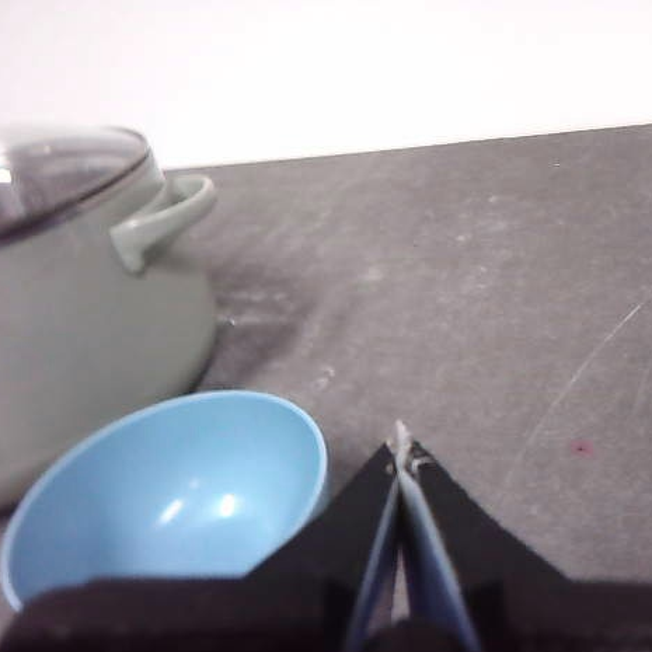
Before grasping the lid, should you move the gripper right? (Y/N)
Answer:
N
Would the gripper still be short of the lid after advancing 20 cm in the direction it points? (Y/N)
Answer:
Y
